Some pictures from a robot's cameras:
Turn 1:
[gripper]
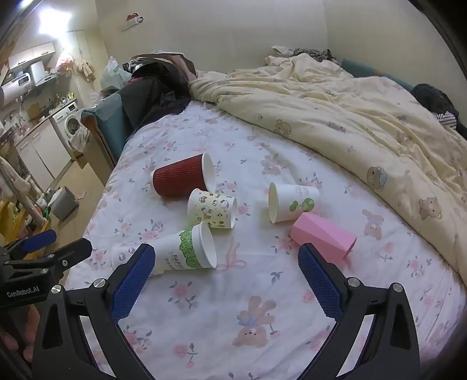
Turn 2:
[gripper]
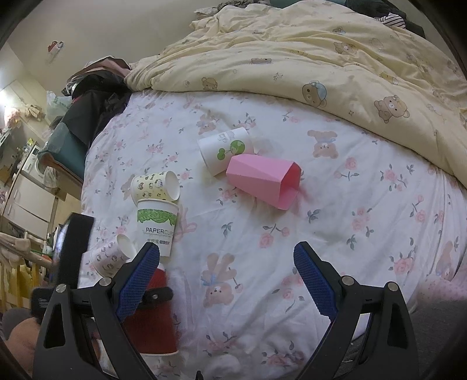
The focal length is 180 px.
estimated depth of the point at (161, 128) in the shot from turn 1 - 631 mm
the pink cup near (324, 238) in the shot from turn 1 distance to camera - 214 mm
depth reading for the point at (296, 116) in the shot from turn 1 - 430 mm
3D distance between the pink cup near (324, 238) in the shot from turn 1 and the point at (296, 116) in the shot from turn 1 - 350 mm
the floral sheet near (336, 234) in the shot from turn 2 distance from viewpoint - 193 mm
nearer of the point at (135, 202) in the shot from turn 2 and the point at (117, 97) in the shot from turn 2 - the point at (135, 202) in the shot from turn 2
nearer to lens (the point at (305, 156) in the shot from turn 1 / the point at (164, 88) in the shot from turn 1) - the point at (305, 156) in the shot from turn 1
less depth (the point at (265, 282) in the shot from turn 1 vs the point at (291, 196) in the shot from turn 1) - the point at (265, 282) in the shot from turn 1
